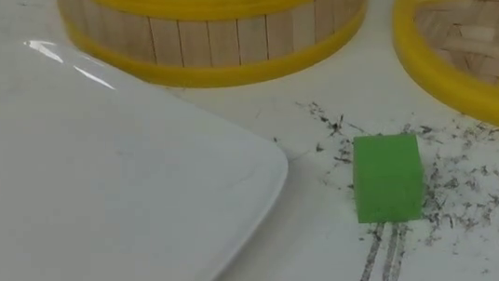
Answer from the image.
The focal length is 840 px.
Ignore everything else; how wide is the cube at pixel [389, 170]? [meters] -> 0.037 m.
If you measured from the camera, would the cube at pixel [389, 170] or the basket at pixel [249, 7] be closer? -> The cube.
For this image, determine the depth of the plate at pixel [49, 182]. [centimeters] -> 47.0 cm.
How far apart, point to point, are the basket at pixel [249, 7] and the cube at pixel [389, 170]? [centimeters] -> 14.9 cm.
